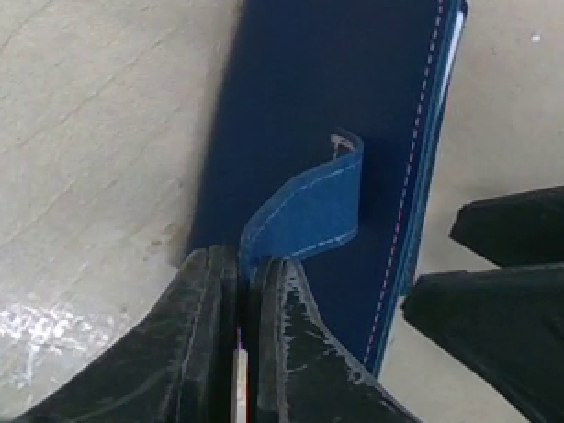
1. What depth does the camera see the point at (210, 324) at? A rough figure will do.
11cm
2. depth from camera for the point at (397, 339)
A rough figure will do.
30cm
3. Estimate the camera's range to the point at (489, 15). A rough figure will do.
27cm
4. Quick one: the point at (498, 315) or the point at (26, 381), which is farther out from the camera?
the point at (26, 381)
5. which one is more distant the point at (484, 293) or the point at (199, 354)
the point at (484, 293)
